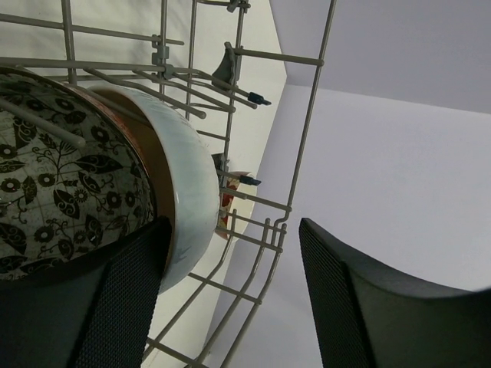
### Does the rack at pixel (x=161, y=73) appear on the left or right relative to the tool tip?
left

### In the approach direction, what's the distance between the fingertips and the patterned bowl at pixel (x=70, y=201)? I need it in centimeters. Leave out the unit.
2.8

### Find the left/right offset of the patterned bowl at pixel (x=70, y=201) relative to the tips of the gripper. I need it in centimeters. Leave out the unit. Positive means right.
-10.2

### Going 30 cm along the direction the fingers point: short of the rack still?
Nope

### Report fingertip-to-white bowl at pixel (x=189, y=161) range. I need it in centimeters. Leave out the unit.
3.7

